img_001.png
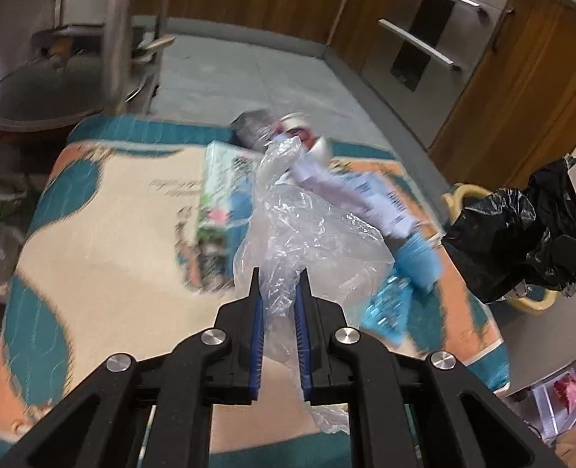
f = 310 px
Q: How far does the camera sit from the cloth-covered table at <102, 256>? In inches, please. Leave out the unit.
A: 9.2
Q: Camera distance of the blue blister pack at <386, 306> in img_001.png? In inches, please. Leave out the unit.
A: 11.1
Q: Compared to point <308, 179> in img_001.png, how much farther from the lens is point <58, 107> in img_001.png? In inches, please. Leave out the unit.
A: 3.7
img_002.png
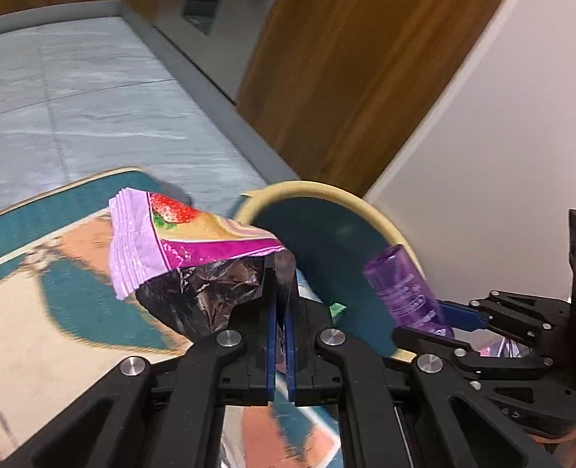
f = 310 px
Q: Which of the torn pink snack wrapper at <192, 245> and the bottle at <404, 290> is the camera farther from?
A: bottle
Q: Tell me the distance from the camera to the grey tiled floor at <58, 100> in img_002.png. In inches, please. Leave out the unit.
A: 24.9
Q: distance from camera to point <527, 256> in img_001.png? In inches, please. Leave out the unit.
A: 6.4
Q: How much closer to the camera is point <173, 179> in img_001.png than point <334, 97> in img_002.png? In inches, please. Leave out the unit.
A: 8.4
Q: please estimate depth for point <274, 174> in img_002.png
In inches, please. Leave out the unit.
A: 28.5
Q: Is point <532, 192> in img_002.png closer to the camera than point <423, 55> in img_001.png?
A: yes
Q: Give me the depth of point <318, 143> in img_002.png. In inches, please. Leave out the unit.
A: 23.7
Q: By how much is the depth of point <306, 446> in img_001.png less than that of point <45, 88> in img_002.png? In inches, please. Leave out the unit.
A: 17.6
